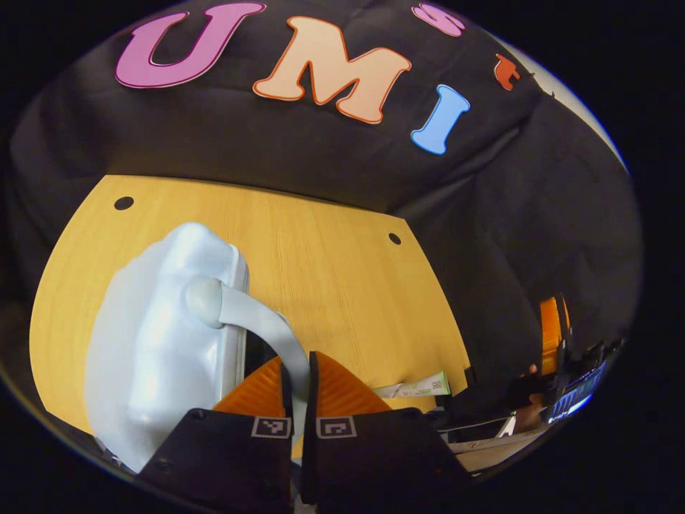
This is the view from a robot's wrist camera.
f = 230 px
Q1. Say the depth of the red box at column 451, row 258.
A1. I'd need a view that shows the red box, and this one doesn't.

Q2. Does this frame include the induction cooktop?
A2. no

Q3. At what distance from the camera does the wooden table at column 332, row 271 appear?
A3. approximately 55.5 cm

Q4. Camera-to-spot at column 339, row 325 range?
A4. approximately 46.4 cm

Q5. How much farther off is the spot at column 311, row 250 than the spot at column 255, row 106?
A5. approximately 18.8 cm

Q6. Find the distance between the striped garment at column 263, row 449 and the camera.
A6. I can't see the striped garment here.

